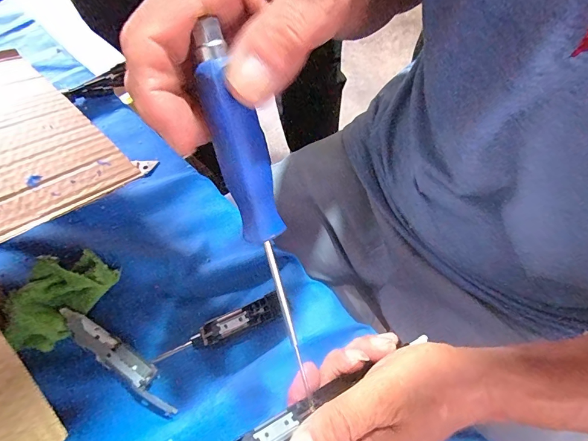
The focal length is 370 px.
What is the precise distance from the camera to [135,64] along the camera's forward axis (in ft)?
0.430

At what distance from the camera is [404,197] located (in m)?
0.377

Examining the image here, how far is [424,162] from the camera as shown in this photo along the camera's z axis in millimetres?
344

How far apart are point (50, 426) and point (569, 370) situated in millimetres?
299

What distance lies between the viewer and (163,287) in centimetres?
31.1

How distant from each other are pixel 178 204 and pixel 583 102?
316mm

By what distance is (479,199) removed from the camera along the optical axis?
12.19 inches

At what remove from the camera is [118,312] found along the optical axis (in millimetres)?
303

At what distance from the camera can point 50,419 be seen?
0.684 ft

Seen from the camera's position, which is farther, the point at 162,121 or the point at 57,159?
the point at 57,159

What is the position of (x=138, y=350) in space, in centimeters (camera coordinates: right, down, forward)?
(-12.1, 10.1, 28.8)

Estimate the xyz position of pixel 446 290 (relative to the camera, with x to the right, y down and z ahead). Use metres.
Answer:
(0.154, 0.071, 0.374)

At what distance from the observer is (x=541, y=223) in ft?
0.942

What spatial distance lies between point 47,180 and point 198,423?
21.5 cm

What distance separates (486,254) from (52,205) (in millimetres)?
361

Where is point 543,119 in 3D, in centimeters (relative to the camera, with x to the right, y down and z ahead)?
(16.0, -6.4, 23.6)

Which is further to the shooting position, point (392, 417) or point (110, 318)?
point (110, 318)

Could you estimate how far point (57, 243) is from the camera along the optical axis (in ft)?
1.102

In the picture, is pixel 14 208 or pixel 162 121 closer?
pixel 162 121

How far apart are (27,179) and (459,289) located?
1.287 feet

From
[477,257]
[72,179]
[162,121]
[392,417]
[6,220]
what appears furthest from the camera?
[477,257]

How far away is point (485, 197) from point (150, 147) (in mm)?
323

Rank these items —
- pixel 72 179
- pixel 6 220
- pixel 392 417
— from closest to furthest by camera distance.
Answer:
pixel 392 417
pixel 6 220
pixel 72 179
